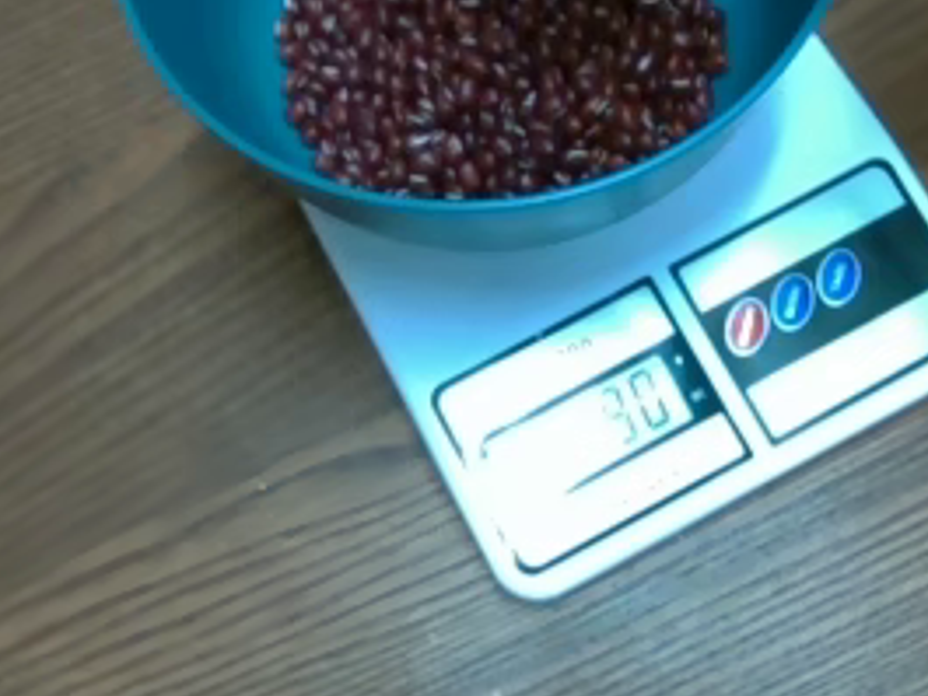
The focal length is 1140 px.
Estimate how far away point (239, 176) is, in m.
0.349
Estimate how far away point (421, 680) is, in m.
0.302
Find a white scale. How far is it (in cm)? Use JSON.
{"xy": [639, 365], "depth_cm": 30.3}
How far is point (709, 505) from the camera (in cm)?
29.6
